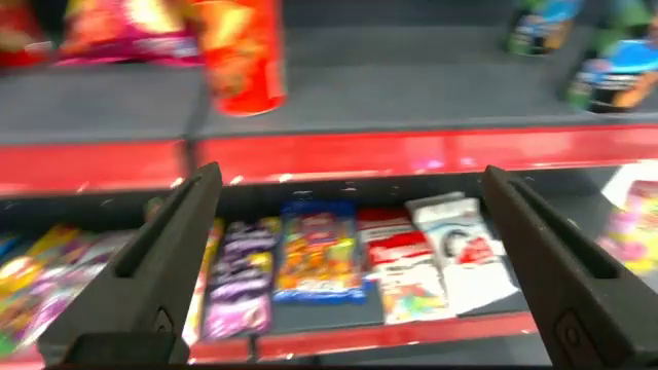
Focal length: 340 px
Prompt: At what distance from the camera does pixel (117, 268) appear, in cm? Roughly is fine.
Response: 8 cm

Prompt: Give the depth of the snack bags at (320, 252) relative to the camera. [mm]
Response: 655 mm

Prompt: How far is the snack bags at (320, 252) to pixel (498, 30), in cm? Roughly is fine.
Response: 49 cm

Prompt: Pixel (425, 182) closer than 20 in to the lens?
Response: No

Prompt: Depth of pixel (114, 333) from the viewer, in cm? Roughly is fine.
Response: 6 cm

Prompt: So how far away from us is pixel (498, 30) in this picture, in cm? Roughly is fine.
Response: 52 cm

